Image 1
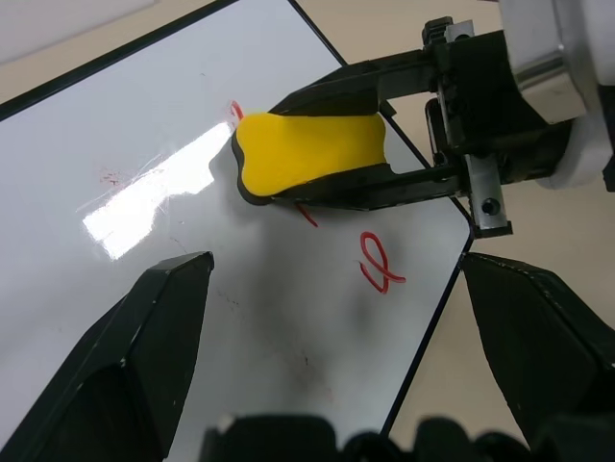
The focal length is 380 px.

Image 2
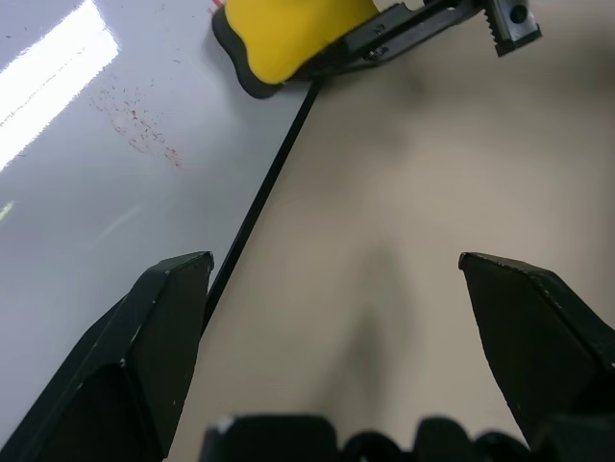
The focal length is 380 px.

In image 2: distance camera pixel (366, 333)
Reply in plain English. About 15.0 centimetres.
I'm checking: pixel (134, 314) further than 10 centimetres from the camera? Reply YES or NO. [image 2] NO
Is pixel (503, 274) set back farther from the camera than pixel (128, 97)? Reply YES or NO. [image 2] NO
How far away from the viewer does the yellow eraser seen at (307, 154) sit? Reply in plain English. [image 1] The yellow eraser seen at (307, 154) sits about 15.6 centimetres away.
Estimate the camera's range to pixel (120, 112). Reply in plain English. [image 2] The camera is 14.9 centimetres from pixel (120, 112).
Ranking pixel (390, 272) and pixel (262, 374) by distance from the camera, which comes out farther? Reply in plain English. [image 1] Pixel (390, 272).
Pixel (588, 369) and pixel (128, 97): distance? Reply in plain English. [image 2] ~16.7 centimetres
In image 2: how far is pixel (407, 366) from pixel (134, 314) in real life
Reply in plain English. About 10.9 centimetres, straight-line.
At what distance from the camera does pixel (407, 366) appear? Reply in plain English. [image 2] 14.3 centimetres from the camera.
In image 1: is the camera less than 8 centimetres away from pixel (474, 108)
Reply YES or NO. NO
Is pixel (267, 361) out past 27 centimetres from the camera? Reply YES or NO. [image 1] NO
